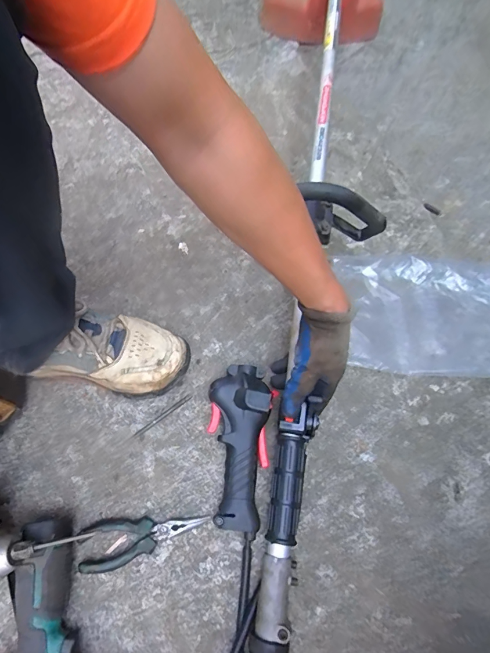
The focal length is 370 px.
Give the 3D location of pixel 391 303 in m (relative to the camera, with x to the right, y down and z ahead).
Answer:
(0.234, -0.036, 0.620)

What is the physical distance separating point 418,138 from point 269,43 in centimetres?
43.1

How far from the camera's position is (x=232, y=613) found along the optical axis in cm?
41.1

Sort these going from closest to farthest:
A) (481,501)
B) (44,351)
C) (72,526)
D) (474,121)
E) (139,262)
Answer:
(44,351), (72,526), (481,501), (139,262), (474,121)

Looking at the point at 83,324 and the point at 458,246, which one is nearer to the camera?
the point at 83,324

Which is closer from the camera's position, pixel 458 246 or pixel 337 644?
pixel 337 644

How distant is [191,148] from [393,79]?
767 millimetres

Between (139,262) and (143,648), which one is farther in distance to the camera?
(139,262)

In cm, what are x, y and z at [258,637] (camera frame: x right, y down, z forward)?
(1.4, 33.0, 37.7)

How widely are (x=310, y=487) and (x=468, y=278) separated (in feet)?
1.389

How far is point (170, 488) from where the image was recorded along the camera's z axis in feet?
1.540

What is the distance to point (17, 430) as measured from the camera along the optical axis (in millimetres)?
494

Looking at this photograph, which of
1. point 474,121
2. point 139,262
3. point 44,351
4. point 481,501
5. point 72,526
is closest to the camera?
point 44,351

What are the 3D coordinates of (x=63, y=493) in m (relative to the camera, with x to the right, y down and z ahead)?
(-0.237, 0.218, 0.461)

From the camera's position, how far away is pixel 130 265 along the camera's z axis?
625mm

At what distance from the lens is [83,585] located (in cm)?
41.3

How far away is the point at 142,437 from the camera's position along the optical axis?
19.47 inches

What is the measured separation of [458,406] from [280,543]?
33.0cm

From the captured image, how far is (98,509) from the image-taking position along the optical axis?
0.452m

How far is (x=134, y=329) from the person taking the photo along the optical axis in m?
0.493

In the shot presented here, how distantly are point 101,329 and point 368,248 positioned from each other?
46.3cm

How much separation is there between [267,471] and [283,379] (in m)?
0.124

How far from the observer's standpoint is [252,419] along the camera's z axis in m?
0.474
